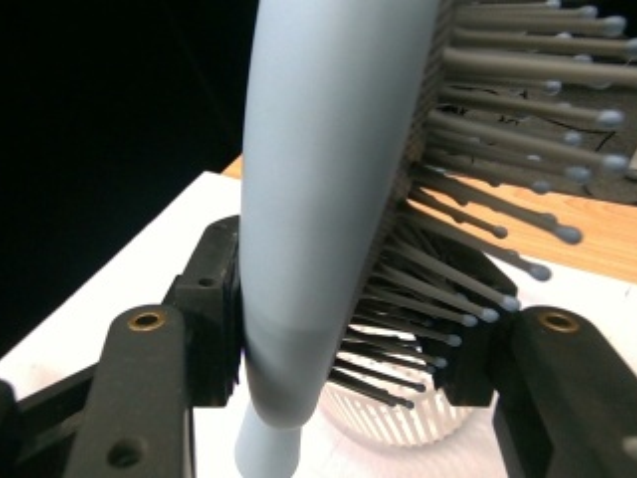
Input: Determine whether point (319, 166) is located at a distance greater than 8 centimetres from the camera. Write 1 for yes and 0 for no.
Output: 0
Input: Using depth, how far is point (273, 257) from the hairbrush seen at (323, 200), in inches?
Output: Around 0.5 inches
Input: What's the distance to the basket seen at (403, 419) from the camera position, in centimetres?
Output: Around 24.6 centimetres
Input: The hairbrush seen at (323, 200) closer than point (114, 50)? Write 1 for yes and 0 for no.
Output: 1
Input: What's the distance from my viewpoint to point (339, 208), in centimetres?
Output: Around 5.9 centimetres
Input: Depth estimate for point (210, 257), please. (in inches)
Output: Around 3.4 inches
